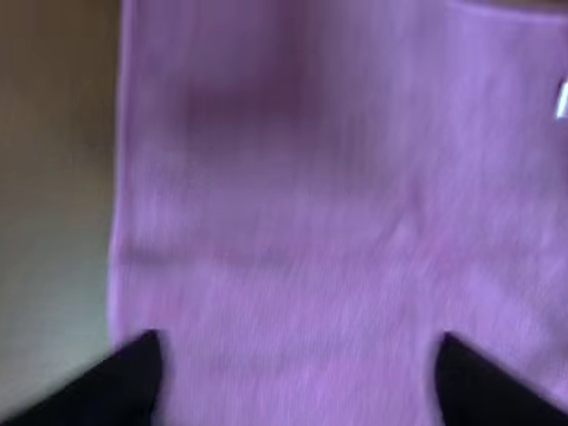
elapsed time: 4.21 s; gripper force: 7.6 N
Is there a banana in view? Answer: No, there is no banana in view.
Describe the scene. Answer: A purple cloth fills most of the blurry view, with a brownish-grey surface showing along the left side. Two dark gripper tips reach in from the bottom corners, and a small whitish object shows at the right edge.
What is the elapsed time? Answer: The elapsed time is 4.21 s.
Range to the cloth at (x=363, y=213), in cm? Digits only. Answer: 20.9
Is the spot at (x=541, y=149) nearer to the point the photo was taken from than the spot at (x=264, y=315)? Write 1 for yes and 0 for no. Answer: 0
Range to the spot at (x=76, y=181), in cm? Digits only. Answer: 17.6
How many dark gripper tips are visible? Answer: Two dark tips.
